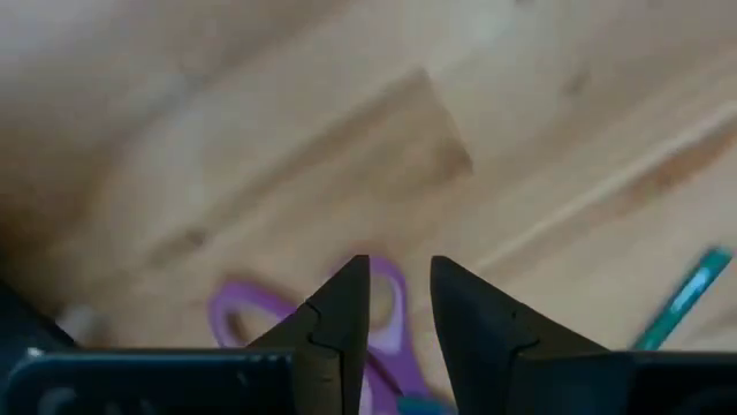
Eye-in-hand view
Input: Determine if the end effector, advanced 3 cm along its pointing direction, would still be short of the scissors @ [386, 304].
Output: yep
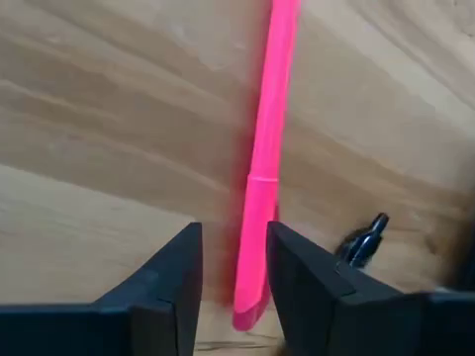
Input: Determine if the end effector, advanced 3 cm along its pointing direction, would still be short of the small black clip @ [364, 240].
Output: yep
